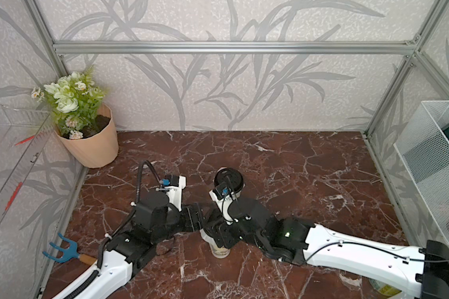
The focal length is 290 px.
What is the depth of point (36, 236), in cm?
91.1
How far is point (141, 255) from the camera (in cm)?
58.5
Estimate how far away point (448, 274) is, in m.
0.468
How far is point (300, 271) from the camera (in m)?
0.871
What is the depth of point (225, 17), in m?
0.911
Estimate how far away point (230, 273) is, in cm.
86.6
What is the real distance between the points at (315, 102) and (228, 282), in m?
0.759
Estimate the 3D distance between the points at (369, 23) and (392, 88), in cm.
27.9
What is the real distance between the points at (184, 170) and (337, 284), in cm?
63.4
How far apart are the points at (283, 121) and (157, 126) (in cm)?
54.1
